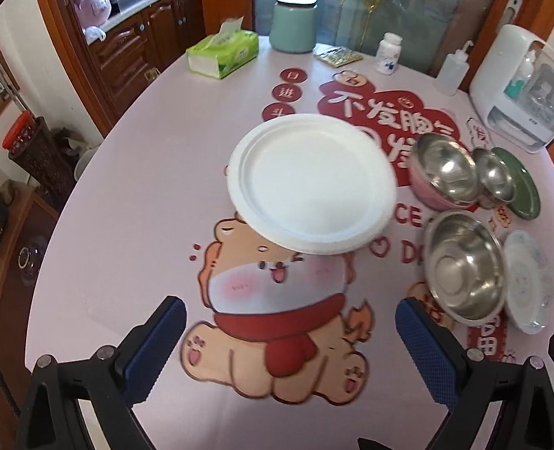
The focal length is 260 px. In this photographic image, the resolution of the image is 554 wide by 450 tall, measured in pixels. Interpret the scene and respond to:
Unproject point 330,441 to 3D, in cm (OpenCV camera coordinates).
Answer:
(5.6, 24.1, 20.1)

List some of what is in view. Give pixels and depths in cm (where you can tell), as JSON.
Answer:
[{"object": "white plate", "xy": [310, 183], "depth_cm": 34.0}, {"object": "tissue box", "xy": [223, 52], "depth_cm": 41.0}, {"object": "white cabinet appliance", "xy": [526, 87]}, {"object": "small steel bowl", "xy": [494, 178], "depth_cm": 31.6}, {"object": "mint jar", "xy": [293, 23], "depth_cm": 43.2}, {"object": "large steel bowl", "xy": [465, 268], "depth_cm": 28.7}]

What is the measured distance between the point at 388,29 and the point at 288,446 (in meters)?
0.85

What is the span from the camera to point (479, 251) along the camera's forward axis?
0.27 meters

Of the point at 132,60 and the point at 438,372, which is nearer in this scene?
the point at 438,372

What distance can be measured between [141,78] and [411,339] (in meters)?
1.69

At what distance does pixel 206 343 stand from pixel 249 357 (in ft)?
0.16

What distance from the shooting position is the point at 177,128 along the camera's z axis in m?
0.39

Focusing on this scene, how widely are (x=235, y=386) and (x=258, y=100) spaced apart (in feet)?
1.44

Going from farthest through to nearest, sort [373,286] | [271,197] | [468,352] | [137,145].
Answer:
[137,145] > [271,197] > [373,286] > [468,352]

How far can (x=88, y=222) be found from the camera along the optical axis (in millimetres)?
310

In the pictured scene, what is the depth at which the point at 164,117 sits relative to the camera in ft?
1.31

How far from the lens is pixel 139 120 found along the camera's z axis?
0.40 m

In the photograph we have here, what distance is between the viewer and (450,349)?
0.07 m

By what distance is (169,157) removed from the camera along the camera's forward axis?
35.9cm

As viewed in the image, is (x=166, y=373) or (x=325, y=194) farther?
(x=325, y=194)

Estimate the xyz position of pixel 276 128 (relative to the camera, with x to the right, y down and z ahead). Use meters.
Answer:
(-0.002, -0.146, 0.367)

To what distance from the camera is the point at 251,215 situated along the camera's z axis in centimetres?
30.0
